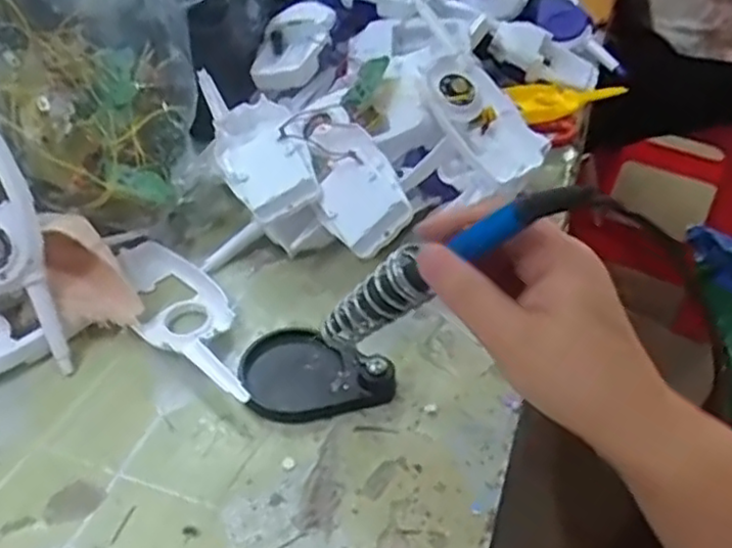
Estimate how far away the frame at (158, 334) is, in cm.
45.2
